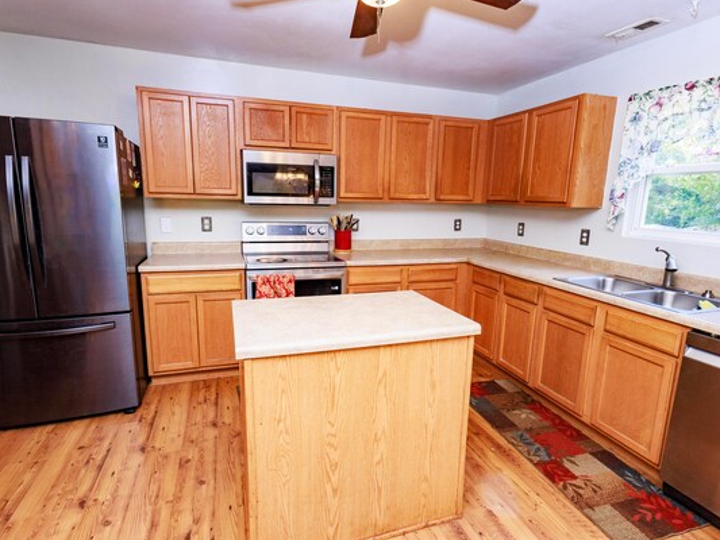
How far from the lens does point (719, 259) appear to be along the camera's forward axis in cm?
225

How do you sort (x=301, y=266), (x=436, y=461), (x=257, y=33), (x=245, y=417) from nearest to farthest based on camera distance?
(x=245, y=417) → (x=436, y=461) → (x=257, y=33) → (x=301, y=266)

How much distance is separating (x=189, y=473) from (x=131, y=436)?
22.7 inches

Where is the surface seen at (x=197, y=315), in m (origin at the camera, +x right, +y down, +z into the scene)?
(-1.18, 0.33, 2.96)

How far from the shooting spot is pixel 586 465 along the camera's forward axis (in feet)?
7.17

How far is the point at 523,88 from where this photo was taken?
3.74 metres

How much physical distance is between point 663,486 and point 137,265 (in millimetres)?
3324

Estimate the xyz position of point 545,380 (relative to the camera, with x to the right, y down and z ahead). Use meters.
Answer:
(1.27, 0.75, 2.76)

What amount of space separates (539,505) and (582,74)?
2.99m

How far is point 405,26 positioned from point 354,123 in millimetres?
1002

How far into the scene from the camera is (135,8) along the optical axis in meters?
2.34

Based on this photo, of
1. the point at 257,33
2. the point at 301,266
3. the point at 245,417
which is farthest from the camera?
the point at 301,266

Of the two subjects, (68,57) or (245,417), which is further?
(68,57)

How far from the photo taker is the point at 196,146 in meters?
3.01

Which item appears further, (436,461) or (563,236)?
(563,236)

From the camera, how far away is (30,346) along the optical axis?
2375 mm

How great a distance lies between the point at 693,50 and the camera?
2.37 m

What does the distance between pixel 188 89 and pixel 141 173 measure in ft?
2.53

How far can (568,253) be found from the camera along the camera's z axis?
10.7 ft

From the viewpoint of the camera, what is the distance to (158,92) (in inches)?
113

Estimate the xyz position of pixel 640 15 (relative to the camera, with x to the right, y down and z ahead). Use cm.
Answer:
(155, -140, 224)

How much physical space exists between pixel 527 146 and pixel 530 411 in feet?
6.64

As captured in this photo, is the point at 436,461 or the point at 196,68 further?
the point at 196,68
